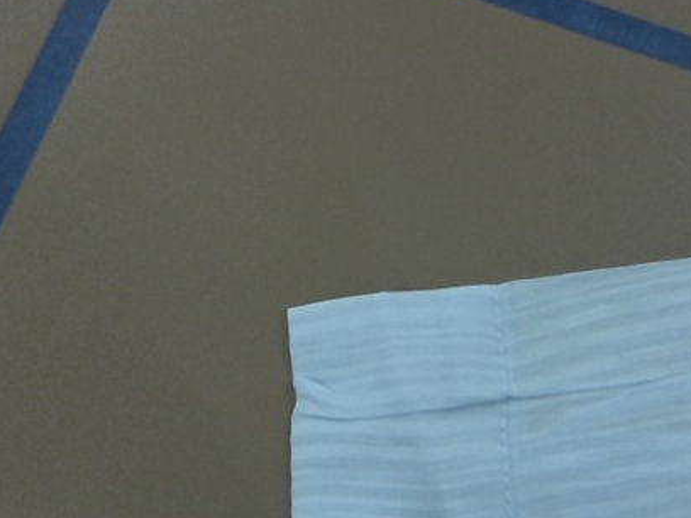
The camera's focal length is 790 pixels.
In camera coordinates, the surface at column 615, row 148 has a depth of 19.0 cm.
In camera coordinates, the surface at column 688, row 496 has a depth of 17.0 cm.
In camera coordinates, the surface at column 219, row 178 has a depth of 18.9 cm.
In camera coordinates, the surface at column 563, row 461 has a depth of 17.2 cm.
In camera coordinates, the surface at column 293, row 193 has a depth of 18.8 cm.
